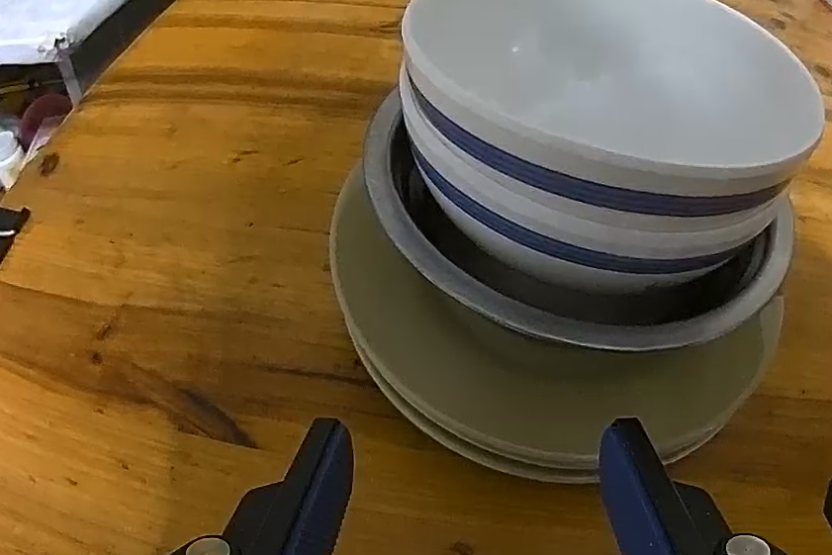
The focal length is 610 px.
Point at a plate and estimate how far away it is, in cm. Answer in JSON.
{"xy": [483, 385], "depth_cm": 15.7}
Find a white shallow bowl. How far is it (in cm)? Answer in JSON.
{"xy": [609, 86], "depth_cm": 17.1}
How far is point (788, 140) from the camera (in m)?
0.128
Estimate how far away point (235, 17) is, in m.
0.327
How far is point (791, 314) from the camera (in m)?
0.221
